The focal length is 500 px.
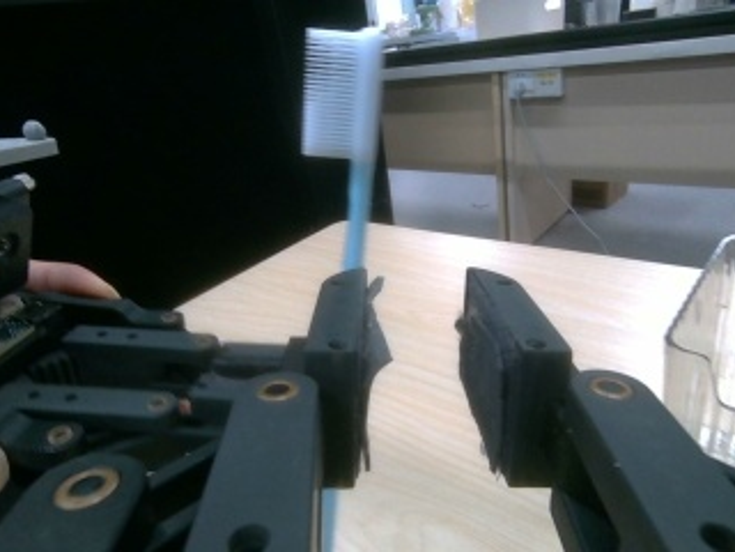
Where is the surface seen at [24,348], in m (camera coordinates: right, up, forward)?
(-0.101, -0.021, 0.147)

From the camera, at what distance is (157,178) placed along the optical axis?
1.303 metres

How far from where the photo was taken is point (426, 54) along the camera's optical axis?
1.244m

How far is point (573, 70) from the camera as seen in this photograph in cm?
148.9

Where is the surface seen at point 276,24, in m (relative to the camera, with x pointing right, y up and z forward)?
(-0.243, 0.677, 1.338)

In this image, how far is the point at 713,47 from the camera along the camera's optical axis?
120.3 centimetres

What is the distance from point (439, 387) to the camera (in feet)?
1.156

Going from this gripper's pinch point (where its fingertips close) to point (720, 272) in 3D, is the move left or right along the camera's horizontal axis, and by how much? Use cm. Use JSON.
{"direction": "right", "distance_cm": 15.6}

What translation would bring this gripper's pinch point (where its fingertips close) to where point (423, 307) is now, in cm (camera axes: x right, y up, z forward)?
(4.1, -2.2, 33.9)

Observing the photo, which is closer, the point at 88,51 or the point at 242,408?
the point at 242,408

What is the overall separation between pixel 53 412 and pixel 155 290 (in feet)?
4.437

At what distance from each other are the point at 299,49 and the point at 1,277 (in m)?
1.385

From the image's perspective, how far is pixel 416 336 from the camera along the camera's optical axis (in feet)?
1.352

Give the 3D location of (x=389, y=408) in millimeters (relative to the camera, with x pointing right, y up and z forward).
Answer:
(15, -91, 342)

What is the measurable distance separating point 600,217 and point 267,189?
1443 millimetres

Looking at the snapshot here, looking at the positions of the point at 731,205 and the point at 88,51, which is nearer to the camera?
the point at 88,51

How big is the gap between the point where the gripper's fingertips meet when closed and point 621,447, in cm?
5.9

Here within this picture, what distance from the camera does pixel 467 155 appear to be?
5.891ft

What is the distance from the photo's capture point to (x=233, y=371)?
5.31 inches

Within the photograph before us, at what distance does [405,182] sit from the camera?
2.994 metres

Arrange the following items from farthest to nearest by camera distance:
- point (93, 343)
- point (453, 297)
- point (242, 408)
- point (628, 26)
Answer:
1. point (628, 26)
2. point (453, 297)
3. point (93, 343)
4. point (242, 408)

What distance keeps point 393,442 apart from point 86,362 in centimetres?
20.2

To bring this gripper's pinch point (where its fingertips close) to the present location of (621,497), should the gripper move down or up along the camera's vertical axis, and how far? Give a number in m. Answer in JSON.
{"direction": "down", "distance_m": 0.018}

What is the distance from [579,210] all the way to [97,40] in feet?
6.244

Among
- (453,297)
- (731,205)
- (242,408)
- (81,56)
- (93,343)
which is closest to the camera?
(242,408)

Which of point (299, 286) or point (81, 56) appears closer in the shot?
point (299, 286)

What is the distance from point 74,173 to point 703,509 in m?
1.348
